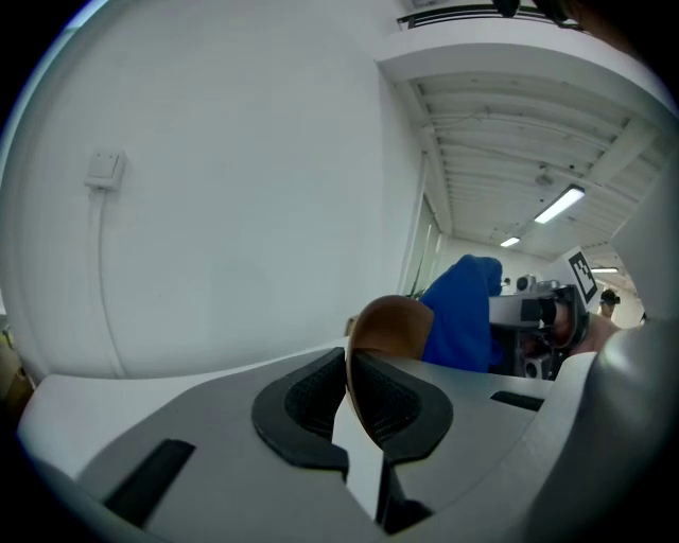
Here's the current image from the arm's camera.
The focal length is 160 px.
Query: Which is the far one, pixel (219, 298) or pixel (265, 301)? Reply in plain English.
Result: Measured from the camera, the farther of pixel (219, 298) and pixel (265, 301) is pixel (265, 301).
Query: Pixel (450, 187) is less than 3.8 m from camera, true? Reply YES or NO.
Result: YES
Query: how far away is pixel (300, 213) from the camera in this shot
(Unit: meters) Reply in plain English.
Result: The range from the camera to pixel (300, 213) is 0.56 m.
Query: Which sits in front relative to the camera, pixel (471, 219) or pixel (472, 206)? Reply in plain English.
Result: Between pixel (472, 206) and pixel (471, 219), the nearer to the camera turns out to be pixel (472, 206).
